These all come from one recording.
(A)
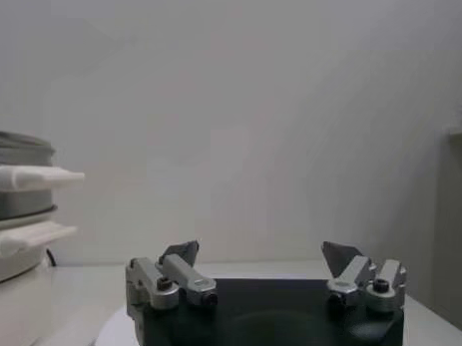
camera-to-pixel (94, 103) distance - 67.9 cm
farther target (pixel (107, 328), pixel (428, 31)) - Pixel (428, 31)
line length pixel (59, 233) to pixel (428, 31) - 82.5 cm
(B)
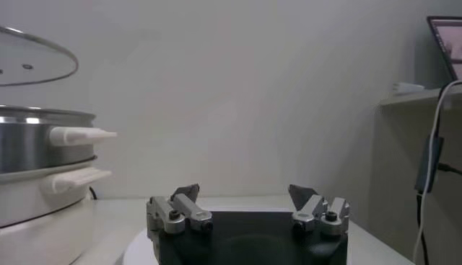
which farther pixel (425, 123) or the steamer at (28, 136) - Pixel (425, 123)
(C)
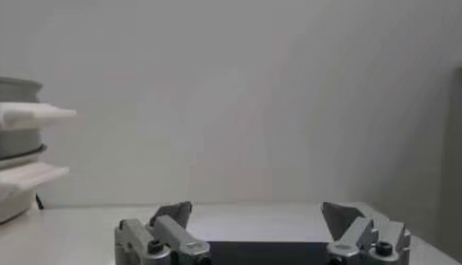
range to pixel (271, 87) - 69.2 cm
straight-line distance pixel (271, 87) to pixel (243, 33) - 12.2 cm
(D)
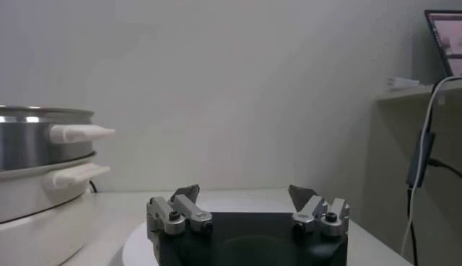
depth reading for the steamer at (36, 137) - 28.6 cm
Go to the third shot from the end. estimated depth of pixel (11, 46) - 63.6 cm
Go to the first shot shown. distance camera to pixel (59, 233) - 34.6 cm
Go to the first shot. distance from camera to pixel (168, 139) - 68.8 cm
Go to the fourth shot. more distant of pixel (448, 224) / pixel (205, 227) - Pixel (448, 224)
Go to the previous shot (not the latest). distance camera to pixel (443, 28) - 71.7 cm
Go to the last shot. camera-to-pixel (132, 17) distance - 66.1 cm
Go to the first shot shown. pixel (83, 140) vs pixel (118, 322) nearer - Pixel (118, 322)
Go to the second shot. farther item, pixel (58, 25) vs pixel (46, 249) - Pixel (58, 25)
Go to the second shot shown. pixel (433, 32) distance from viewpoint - 69.5 cm
